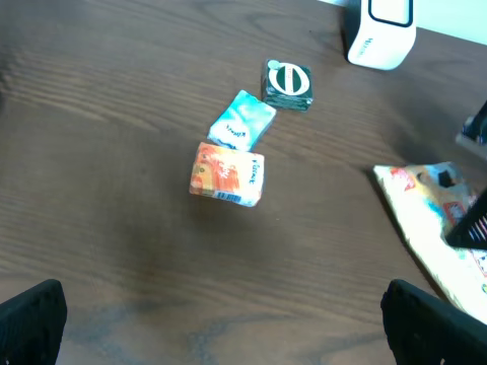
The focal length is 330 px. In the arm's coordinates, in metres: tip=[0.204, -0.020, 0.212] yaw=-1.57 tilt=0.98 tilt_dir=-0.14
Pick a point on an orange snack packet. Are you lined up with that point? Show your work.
Orange snack packet: at (226, 178)
Spot straight below the gripper: (167, 343)
Offset right in the picture ≈ 0.046 m
Offset up in the picture ≈ 0.153 m
Picture right, in the arm's axes = (cos(yaw), sin(yaw)) = (cos(-1.57), sin(-1.57)) = (0.001, -1.000)
Picture up, in the arm's axes = (-sin(yaw), cos(yaw)) = (1.000, 0.001)
Move = offset right × picture right + offset up × picture up = 0.046 × (0.001, -1.000) + 0.153 × (1.000, 0.001) = (0.153, -0.046) m
New position = tip + move = (0.204, -0.020) + (0.153, -0.046) = (0.357, -0.066) m
Distance to move = √(0.153² + (-0.046)²) = 0.160 m
Lined up (within 0.02 m)? 0.160 ≥ 0.02, so no
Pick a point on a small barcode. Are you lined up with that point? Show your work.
Small barcode: at (233, 198)
Spot straight below the gripper: (167, 343)
Offset right in the picture ≈ 0.056 m
Offset up in the picture ≈ 0.138 m
Picture right, in the arm's axes = (cos(yaw), sin(yaw)) = (cos(-1.57), sin(-1.57)) = (0.001, -1.000)
Picture up, in the arm's axes = (-sin(yaw), cos(yaw)) = (1.000, 0.001)
Move = offset right × picture right + offset up × picture up = 0.056 × (0.001, -1.000) + 0.138 × (1.000, 0.001) = (0.138, -0.056) m
New position = tip + move = (0.204, -0.020) + (0.138, -0.056) = (0.342, -0.076) m
Distance to move = √(0.138² + (-0.056)²) = 0.149 m
Lined up (within 0.02 m)? 0.149 ≥ 0.02, so no
